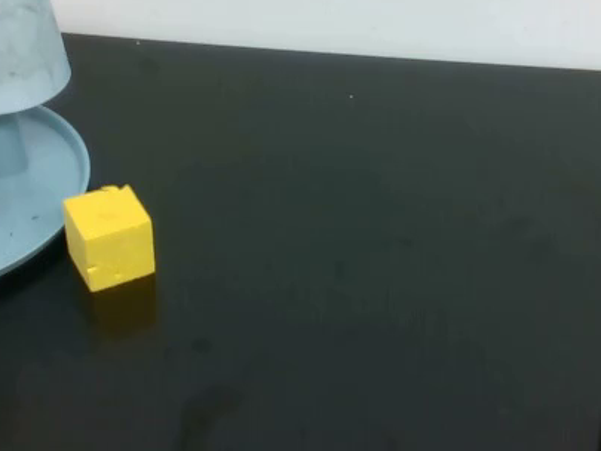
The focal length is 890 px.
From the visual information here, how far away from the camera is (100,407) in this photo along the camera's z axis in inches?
13.37

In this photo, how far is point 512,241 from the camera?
0.428 metres

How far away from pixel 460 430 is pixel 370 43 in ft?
0.908

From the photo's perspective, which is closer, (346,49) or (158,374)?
(158,374)

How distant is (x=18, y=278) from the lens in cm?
38.5

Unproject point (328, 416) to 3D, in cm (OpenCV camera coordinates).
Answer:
(1.1, 7.3, 34.5)

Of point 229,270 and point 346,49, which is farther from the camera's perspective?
point 346,49

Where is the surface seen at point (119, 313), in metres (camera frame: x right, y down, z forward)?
(-0.076, 0.037, 0.375)

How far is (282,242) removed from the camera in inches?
16.34

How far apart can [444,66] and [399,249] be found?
168 millimetres

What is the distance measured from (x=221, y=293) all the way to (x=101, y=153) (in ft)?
0.371

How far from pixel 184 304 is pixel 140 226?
0.038 m

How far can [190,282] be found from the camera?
0.392m

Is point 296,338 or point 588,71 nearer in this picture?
point 296,338

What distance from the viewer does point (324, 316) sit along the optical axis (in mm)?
383

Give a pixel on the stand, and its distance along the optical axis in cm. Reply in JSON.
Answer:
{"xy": [15, 221], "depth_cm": 40.6}

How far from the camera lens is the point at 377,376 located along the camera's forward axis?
361mm

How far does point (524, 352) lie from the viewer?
0.377 metres
